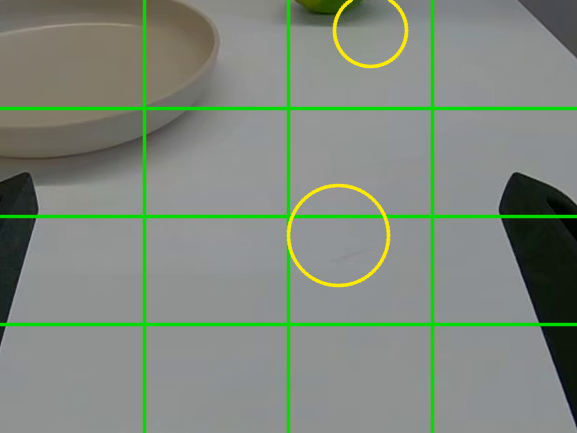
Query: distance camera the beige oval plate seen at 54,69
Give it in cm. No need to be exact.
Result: 39 centimeters
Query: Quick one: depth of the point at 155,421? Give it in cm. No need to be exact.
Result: 20 centimeters
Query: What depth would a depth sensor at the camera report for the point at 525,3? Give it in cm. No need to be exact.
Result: 62 centimeters
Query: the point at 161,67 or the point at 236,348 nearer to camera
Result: the point at 236,348
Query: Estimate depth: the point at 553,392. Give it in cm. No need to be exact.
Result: 23 centimeters
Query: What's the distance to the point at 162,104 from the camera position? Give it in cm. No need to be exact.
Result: 32 centimeters
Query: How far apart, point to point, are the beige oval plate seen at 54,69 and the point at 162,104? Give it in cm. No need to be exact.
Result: 13 centimeters
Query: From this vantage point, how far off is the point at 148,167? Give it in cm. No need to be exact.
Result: 32 centimeters
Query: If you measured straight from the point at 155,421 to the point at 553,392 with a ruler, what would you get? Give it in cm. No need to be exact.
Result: 14 centimeters
